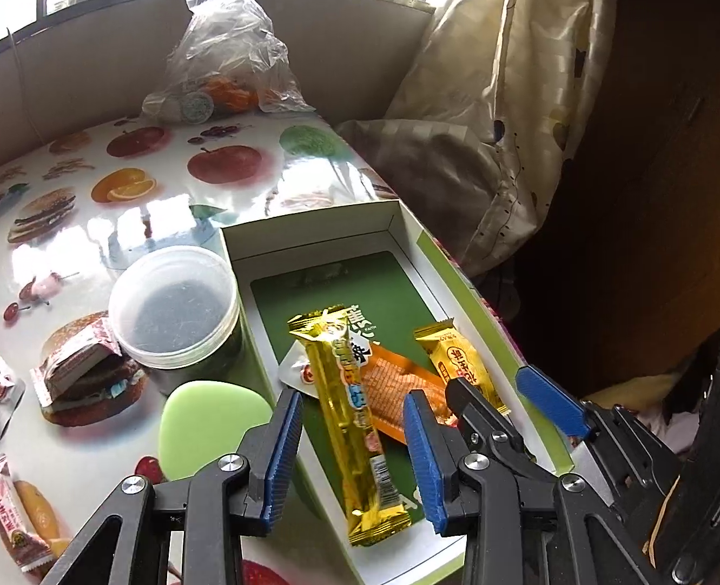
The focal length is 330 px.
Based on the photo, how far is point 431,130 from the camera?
54.2 centimetres

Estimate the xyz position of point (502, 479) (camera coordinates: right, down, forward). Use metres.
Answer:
(0.036, 0.045, 0.067)

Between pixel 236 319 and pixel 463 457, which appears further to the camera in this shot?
pixel 236 319

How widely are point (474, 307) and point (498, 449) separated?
12.5 centimetres

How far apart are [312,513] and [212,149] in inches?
14.74

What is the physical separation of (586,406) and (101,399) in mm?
286

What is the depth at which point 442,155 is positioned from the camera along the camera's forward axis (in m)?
0.551

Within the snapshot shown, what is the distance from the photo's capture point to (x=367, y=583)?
0.422 feet

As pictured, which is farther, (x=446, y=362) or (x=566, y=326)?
(x=566, y=326)

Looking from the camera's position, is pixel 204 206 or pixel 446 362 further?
pixel 204 206

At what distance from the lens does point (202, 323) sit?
0.466 ft

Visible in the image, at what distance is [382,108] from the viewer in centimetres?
64.7

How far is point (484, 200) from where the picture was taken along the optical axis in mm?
570

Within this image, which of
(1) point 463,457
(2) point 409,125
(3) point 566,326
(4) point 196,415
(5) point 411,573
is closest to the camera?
(1) point 463,457

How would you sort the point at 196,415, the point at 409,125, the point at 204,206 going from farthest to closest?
1. the point at 409,125
2. the point at 204,206
3. the point at 196,415

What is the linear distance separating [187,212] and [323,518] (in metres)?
0.264

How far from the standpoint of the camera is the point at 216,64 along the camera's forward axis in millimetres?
319

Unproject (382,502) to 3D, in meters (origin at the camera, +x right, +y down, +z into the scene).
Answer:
(0.013, 0.107, 0.147)

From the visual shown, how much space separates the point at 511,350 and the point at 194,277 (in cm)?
19.5

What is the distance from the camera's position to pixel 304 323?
0.194 metres

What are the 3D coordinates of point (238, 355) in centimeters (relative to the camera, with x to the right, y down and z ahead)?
(-7.5, 3.8, 19.4)

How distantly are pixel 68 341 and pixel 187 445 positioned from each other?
5.41 inches

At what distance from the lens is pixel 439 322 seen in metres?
0.231
